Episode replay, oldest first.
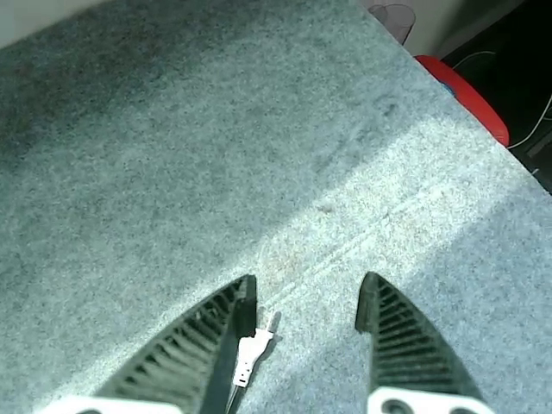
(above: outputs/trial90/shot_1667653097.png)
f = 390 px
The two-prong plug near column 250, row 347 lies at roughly twenty-six centimetres from the camera.
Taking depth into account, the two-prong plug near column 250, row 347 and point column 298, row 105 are twenty centimetres apart.
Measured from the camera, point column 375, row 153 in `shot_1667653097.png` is thirty-three centimetres away.
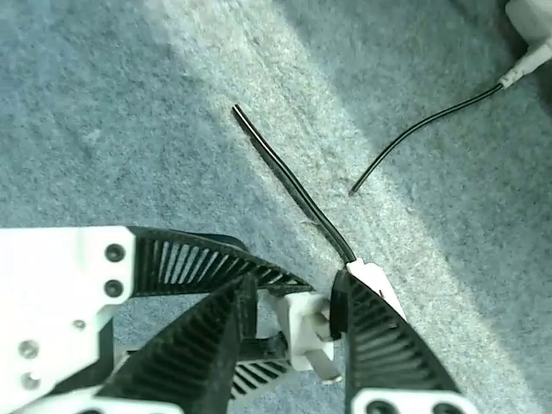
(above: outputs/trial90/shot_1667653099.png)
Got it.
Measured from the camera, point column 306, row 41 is twenty-six centimetres away.
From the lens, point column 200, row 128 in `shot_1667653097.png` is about thirty-two centimetres away.
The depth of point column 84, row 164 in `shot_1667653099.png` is twenty-five centimetres.
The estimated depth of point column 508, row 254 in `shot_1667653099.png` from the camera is twenty-nine centimetres.
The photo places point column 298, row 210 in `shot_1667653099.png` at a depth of twenty-seven centimetres.
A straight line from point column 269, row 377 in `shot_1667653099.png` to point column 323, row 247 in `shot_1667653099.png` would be fourteen centimetres long.
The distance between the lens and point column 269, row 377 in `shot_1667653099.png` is fourteen centimetres.
